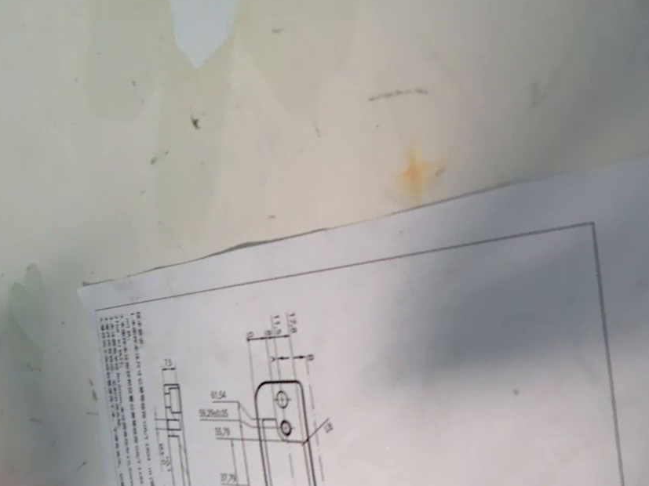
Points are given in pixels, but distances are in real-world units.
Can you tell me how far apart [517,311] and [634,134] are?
0.131 feet

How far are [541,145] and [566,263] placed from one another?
2.3 cm

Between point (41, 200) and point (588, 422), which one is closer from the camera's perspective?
point (588, 422)

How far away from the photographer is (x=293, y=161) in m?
0.151

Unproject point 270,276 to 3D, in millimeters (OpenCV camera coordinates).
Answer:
(-13, 10, 159)

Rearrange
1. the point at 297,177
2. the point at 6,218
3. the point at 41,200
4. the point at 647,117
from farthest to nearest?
1. the point at 6,218
2. the point at 41,200
3. the point at 297,177
4. the point at 647,117

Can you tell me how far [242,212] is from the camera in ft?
0.548

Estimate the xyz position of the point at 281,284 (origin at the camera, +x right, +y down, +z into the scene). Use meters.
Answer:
(-0.010, 0.011, 0.156)

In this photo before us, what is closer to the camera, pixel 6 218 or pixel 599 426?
pixel 599 426

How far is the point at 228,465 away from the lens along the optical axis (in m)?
0.175

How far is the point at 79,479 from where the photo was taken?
0.245 metres

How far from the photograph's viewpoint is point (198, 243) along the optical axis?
183mm

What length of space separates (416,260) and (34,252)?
199 mm

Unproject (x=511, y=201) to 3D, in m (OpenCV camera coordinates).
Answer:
(0.039, -0.008, 0.105)

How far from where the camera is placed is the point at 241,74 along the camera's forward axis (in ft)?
0.545

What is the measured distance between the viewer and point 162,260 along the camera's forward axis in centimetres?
19.7

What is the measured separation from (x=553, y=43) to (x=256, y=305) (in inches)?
4.16

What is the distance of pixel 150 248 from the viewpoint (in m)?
0.202

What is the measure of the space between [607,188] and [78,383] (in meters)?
0.220

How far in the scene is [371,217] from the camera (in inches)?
5.19

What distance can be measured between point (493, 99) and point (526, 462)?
0.072 metres

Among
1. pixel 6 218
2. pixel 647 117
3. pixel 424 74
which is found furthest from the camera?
pixel 6 218

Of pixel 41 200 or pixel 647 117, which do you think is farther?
pixel 41 200
